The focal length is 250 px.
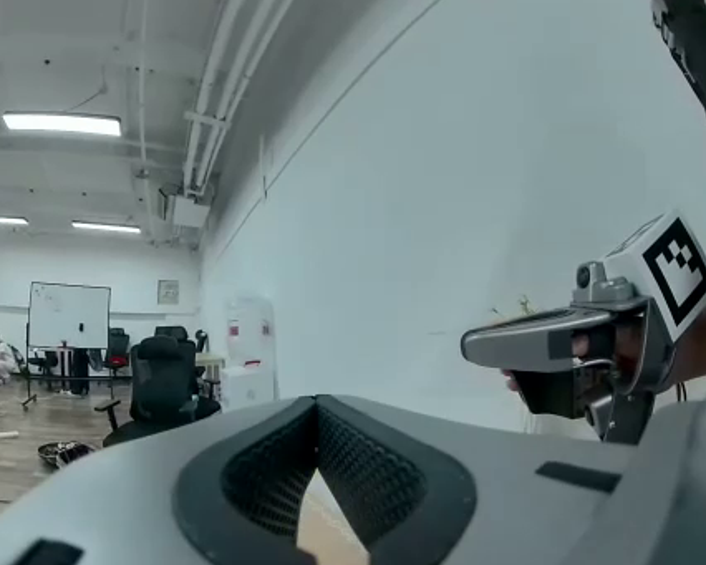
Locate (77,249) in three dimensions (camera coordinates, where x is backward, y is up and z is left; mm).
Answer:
(-2191, 474, 3749)

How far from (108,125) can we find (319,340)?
76.83 inches

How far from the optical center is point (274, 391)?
4.114 feet

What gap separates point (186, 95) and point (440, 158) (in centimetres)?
215.6

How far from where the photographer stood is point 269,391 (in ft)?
4.059

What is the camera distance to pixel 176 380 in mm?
1259

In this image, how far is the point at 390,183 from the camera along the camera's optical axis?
2.429ft

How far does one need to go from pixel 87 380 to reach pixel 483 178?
3.870m

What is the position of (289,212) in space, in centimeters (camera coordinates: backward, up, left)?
(-123.6, 36.3, 32.2)

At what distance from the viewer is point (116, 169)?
1.804m

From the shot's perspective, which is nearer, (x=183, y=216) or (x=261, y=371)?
(x=261, y=371)

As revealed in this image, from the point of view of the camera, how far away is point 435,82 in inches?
23.67

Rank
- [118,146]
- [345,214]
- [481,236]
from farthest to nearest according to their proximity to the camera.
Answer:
[118,146]
[345,214]
[481,236]

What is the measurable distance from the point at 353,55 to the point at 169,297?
3751 millimetres

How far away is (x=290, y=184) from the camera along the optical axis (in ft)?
4.027

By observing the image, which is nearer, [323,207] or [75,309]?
[323,207]

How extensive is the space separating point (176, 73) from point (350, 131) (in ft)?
5.545

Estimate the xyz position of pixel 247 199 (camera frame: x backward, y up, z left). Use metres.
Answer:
(-1.736, 0.639, 0.785)

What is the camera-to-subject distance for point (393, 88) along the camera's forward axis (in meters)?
0.717

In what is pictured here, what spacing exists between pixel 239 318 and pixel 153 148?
207.3 cm

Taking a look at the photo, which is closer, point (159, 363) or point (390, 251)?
point (390, 251)

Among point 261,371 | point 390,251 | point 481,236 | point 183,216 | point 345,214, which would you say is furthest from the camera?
point 183,216

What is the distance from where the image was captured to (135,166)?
1.874 meters
